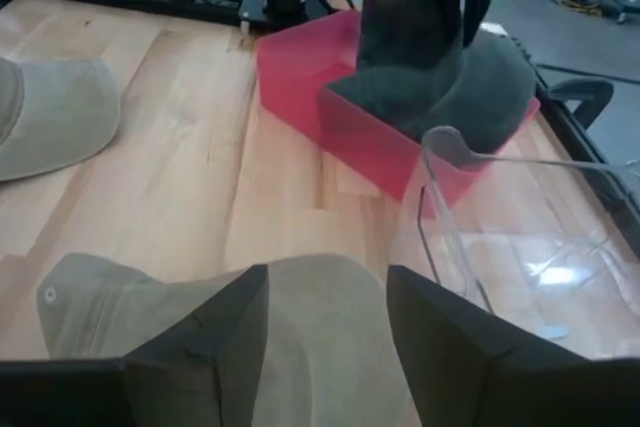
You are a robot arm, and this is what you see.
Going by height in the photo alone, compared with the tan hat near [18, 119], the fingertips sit lower.
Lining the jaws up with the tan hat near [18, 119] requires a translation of 0.231m to the left and 0.022m up.
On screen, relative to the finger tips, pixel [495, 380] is lower.
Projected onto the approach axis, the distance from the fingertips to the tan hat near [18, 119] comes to 0.212m.
